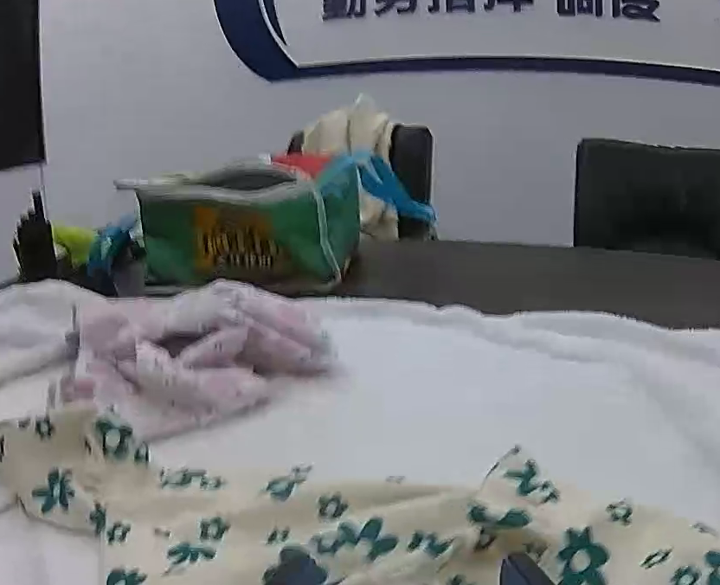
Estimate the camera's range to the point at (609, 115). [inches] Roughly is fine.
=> approximately 91 in
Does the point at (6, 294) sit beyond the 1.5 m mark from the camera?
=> no
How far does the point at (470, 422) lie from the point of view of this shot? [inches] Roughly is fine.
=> approximately 16 in
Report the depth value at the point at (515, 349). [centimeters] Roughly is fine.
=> approximately 55 cm
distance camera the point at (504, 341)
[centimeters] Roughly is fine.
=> approximately 56 cm
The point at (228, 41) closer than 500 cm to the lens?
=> yes
